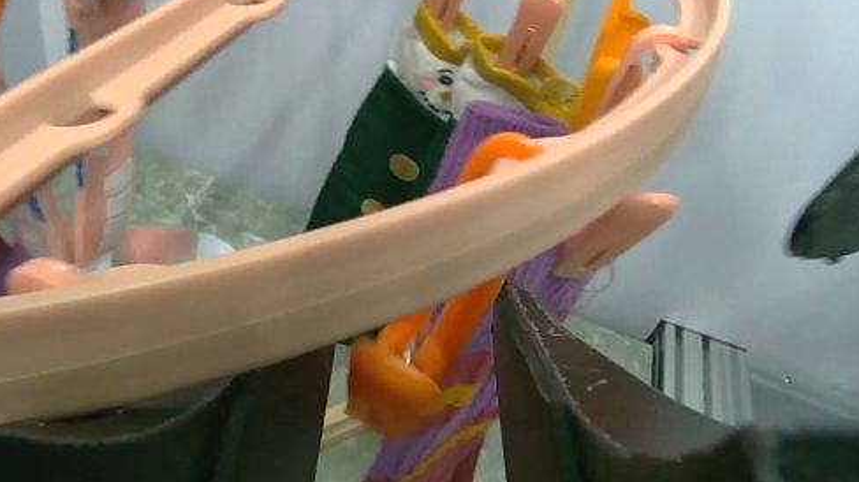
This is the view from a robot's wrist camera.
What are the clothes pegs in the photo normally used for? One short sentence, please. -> They are used to hold laundry in place while it dries.
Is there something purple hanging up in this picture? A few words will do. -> Yes, there is.
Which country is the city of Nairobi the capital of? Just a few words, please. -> Kenya
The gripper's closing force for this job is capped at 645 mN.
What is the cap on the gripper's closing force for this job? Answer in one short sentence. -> The closing force is capped at 645 mN.
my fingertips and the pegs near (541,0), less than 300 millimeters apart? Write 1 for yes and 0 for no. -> 1
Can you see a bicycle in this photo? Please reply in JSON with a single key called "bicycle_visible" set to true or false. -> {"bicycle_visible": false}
